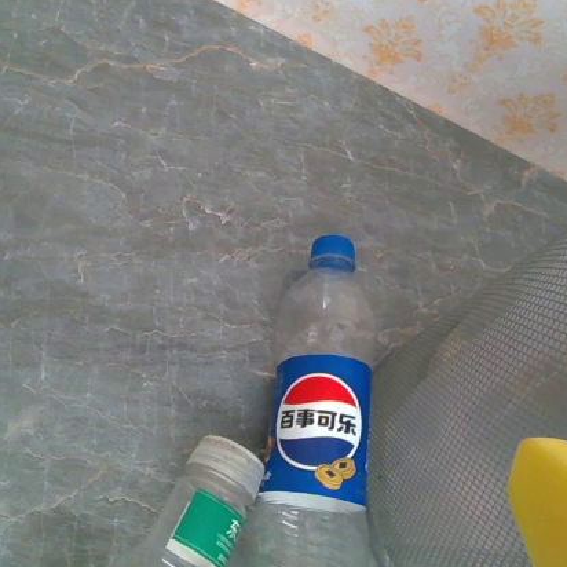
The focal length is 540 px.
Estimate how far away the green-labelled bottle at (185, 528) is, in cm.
26.7
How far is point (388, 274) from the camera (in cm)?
41.9
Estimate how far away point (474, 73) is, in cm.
48.4
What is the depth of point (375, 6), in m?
0.47
